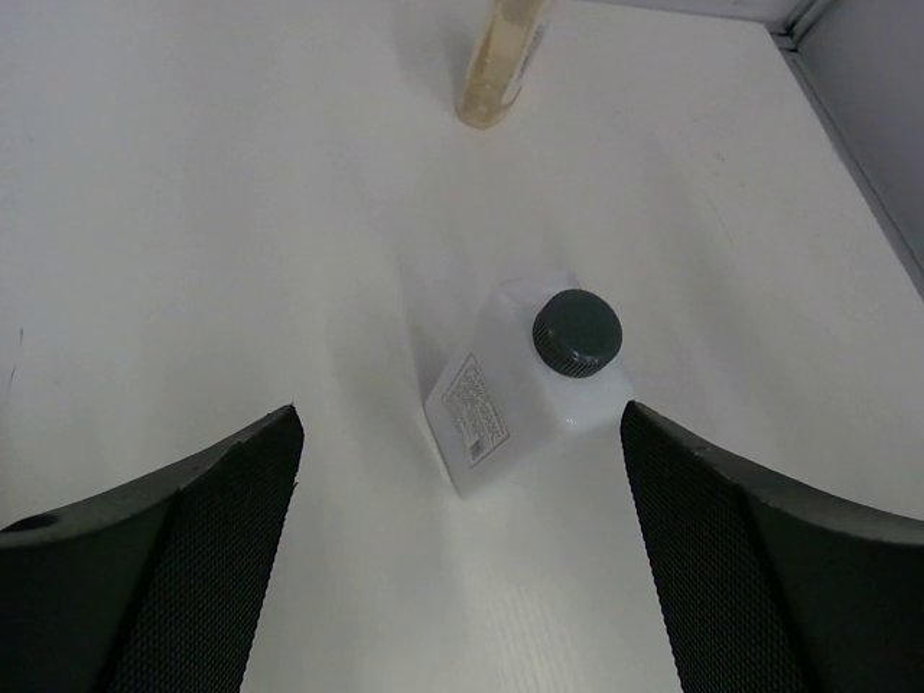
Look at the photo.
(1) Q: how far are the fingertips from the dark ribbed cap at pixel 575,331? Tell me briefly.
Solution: About 97 millimeters.
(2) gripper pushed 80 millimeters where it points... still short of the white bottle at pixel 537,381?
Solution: No
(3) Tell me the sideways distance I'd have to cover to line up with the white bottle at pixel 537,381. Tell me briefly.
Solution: Around 32 millimeters to the right.
